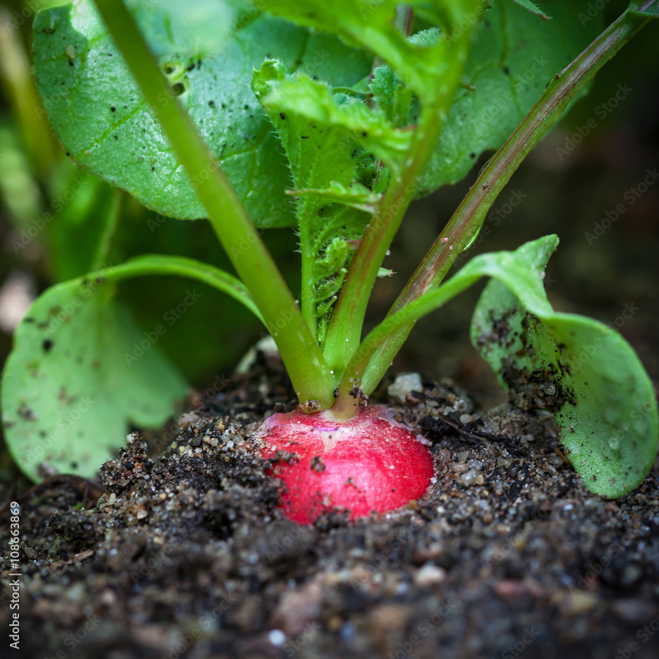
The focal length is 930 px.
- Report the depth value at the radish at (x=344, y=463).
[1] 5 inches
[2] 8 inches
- 1
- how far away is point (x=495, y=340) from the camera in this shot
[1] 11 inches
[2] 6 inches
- 2
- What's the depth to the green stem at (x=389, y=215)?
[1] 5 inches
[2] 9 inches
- 1
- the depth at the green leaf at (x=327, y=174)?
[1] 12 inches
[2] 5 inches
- 2
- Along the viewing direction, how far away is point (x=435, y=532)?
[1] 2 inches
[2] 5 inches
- 2
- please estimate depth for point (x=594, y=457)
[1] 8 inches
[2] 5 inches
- 2
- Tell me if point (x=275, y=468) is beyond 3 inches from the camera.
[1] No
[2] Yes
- 2
